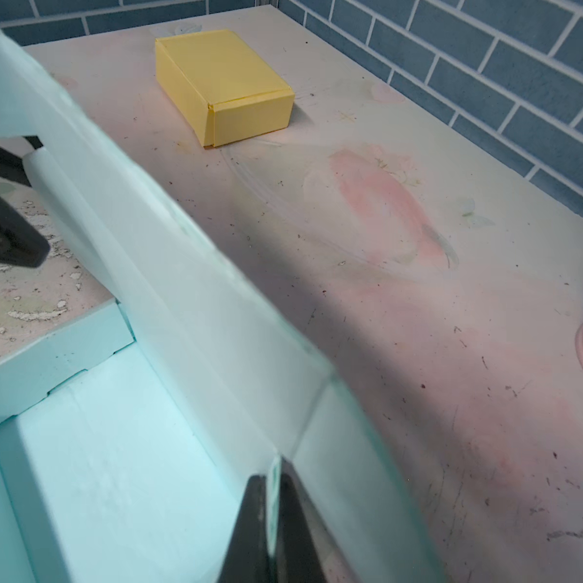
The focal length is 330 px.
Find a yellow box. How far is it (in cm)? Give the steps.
Location: (226, 90)
Edges: (170, 97), (271, 69)
Apparent size = sqrt((271 - 170)^2 + (97 - 69)^2) = 105 px
Physical size: about 12.4 cm
Distance = focal length * physical size / apparent size = 330 * 12.4 / 105 = 39.0 cm
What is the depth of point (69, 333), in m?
0.198
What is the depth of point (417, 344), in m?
0.267
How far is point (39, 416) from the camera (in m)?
0.207
